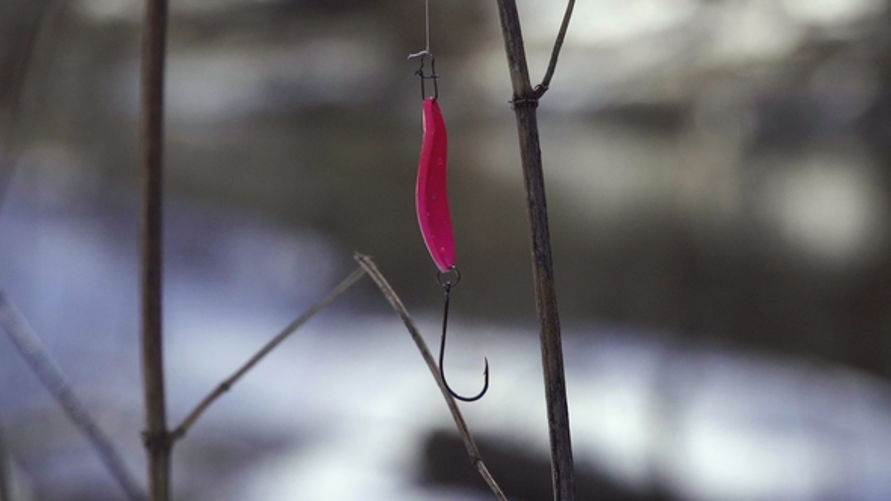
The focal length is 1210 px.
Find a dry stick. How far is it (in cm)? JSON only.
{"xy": [265, 352], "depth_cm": 30.6}
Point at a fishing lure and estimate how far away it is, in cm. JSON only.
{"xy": [437, 205], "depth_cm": 25.3}
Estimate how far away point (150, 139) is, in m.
0.312
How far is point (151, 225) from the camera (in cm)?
31.5
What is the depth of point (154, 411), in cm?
31.8
